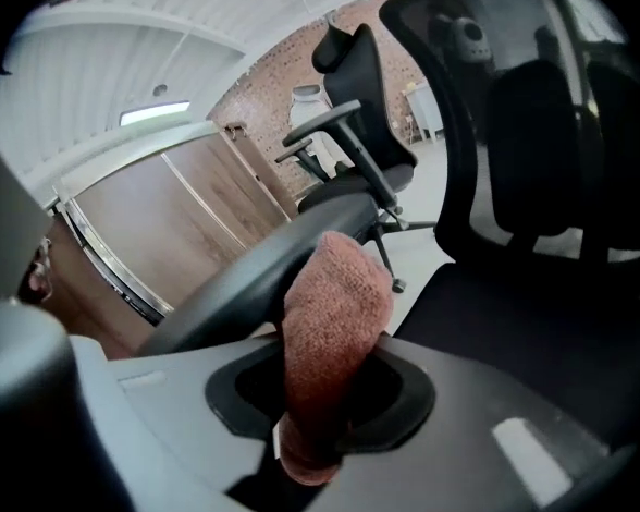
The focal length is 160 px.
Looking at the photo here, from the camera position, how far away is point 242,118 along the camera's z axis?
2.175 m

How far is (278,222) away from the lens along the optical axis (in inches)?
34.00

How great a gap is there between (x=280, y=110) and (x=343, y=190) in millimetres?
2580

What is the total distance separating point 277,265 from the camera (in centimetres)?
10.2

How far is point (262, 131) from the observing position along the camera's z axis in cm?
231.6

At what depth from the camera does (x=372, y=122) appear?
524 mm

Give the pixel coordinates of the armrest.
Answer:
(250, 279)

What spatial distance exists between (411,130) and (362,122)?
2.260 metres

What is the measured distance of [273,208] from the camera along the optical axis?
0.860 meters

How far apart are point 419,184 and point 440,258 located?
86.3 cm

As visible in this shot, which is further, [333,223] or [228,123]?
[228,123]

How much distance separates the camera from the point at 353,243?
0.093 metres

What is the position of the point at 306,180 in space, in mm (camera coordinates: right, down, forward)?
(-255, -1392, 2845)

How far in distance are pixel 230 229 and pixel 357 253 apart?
64.0cm

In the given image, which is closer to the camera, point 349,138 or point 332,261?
point 332,261

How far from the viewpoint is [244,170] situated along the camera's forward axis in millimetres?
723

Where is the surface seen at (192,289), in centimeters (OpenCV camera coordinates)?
(-38.9, 10.4, 42.7)

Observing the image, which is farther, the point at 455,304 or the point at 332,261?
the point at 455,304

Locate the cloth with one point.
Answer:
[333,317]
